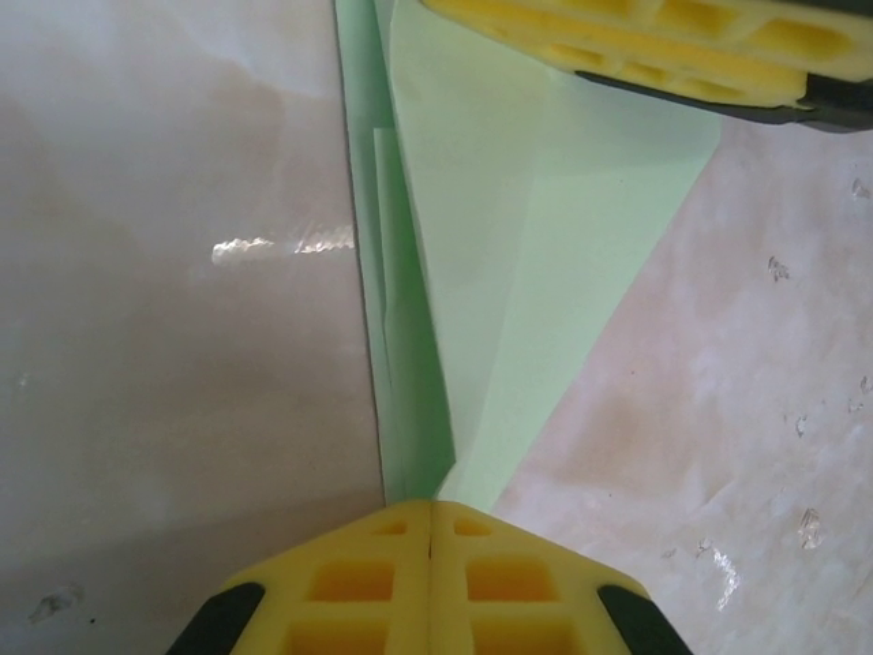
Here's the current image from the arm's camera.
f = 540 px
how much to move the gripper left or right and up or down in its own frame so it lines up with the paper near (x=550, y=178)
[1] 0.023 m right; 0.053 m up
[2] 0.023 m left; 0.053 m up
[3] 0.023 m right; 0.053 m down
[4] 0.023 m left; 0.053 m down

[1]

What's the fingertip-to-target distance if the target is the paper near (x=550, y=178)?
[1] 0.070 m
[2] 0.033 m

[1]

